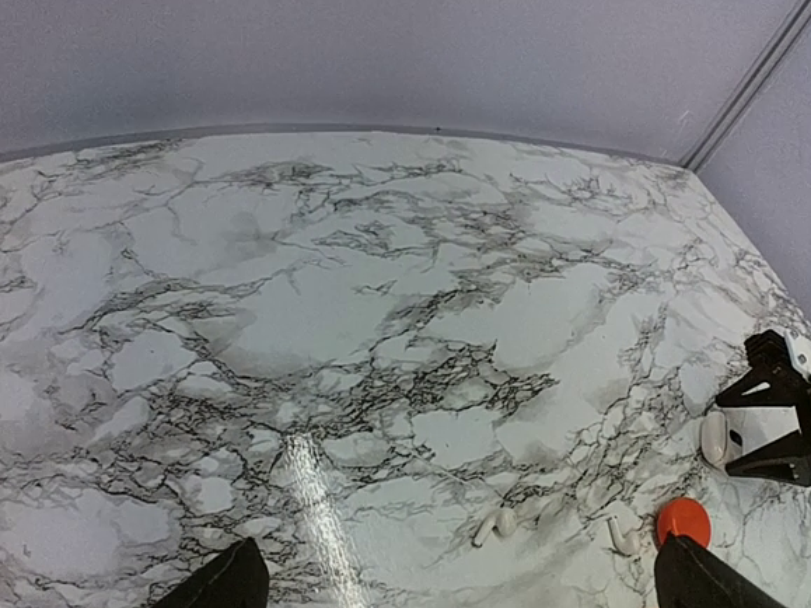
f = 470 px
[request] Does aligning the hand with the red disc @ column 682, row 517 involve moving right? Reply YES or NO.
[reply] YES
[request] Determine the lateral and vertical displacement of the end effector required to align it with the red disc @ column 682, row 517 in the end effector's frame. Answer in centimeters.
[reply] Right by 16.4 cm and down by 16.5 cm.
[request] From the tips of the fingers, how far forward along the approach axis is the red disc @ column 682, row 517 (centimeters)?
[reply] About 15.4 cm.
